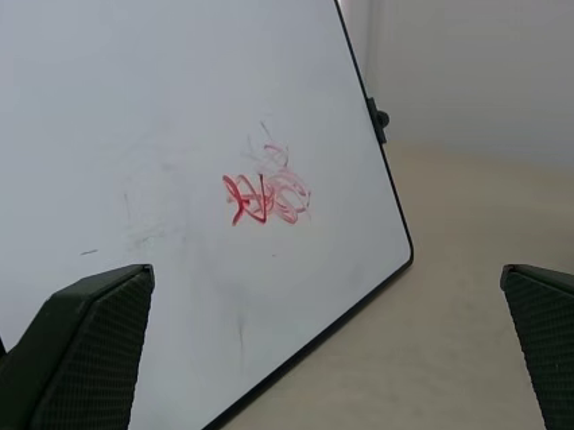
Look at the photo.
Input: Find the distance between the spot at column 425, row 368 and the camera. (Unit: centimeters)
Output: Depth: 26.4 cm.
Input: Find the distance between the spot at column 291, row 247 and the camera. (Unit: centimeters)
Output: Depth: 27.4 cm.
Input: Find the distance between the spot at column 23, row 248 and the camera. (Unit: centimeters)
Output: Depth: 16.6 cm.
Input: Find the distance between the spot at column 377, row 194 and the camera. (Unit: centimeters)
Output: Depth: 36.2 cm.
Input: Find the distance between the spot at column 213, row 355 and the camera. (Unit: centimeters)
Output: Depth: 21.6 cm.
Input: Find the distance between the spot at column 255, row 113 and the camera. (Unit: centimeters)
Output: Depth: 27.7 cm.
